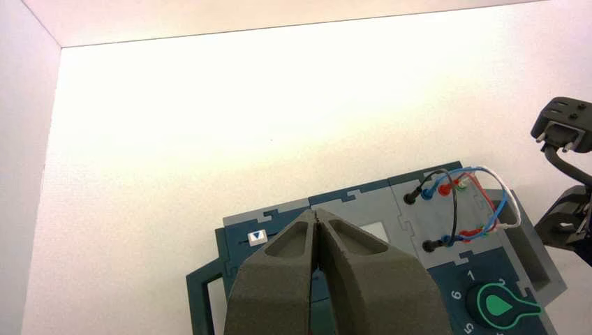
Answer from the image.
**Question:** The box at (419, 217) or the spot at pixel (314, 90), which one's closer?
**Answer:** The box at (419, 217).

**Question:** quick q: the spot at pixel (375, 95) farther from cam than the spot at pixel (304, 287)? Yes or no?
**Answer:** Yes.

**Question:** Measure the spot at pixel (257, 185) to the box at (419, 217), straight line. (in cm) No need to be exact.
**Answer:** 22 centimeters.

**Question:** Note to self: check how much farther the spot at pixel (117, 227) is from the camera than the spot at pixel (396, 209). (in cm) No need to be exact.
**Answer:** 7 centimeters.

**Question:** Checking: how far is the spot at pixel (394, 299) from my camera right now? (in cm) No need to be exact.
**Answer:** 7 centimeters.

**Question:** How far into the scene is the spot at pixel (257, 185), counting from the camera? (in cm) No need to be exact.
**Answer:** 45 centimeters.

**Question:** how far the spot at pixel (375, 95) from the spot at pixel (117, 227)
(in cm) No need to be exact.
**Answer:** 45 centimeters.

